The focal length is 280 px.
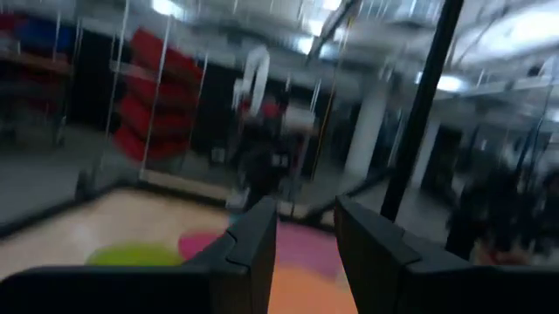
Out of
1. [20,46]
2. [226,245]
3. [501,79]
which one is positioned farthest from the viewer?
[501,79]

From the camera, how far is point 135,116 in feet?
9.121

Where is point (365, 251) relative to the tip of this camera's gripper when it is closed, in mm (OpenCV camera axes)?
(13, 6, -32)

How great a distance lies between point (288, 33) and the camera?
4169mm

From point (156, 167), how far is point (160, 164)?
0.234ft

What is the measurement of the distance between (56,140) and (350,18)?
425.8 centimetres

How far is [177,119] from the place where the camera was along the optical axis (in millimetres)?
3267

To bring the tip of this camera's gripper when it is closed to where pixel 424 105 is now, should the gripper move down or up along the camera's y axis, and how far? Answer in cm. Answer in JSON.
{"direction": "up", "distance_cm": 15.8}

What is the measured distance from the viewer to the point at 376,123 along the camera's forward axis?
4.579m

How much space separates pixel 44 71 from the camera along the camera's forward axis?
3393mm

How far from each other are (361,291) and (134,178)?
2.791 ft

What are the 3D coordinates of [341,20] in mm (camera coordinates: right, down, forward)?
(816, -1916, 3866)

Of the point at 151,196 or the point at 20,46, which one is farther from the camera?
the point at 20,46

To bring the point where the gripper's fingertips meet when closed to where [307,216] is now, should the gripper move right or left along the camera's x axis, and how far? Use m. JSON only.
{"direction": "right", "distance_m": 0.061}

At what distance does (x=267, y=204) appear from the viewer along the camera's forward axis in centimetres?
9.8

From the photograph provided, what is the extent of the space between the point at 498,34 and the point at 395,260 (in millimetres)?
4842

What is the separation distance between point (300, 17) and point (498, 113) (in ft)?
10.782

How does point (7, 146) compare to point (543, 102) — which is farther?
point (543, 102)

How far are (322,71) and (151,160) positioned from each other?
109.25 inches

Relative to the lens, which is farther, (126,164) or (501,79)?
(501,79)

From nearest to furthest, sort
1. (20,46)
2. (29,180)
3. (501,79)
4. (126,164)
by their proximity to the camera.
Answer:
(29,180), (126,164), (20,46), (501,79)

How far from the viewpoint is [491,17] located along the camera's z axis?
3.438 m

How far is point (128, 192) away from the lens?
74.8 cm

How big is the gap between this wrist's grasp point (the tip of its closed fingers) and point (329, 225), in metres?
0.735

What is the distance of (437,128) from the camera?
15.890 ft

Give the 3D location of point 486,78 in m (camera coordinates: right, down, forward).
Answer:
(3.155, -1.262, 4.317)

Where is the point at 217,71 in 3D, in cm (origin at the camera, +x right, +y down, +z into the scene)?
(-87.8, -119.4, 383.7)
